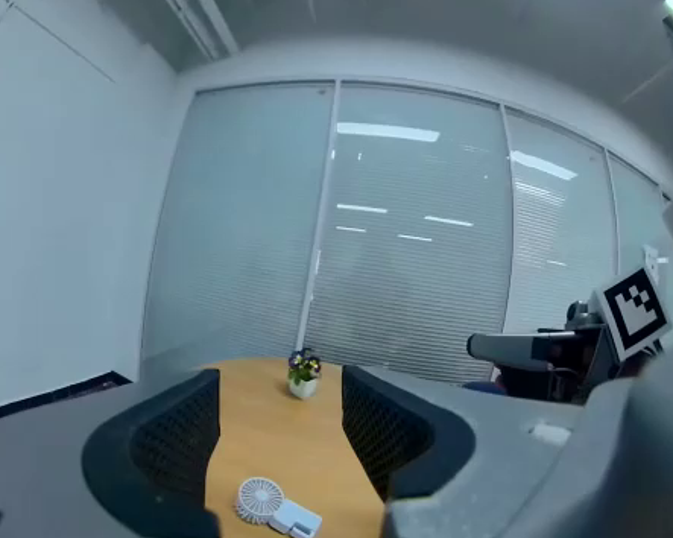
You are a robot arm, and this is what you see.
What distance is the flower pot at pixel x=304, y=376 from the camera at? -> Approximately 67 cm
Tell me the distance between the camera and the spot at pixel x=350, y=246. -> Approximately 125 cm
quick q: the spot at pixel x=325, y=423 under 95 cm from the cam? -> Yes
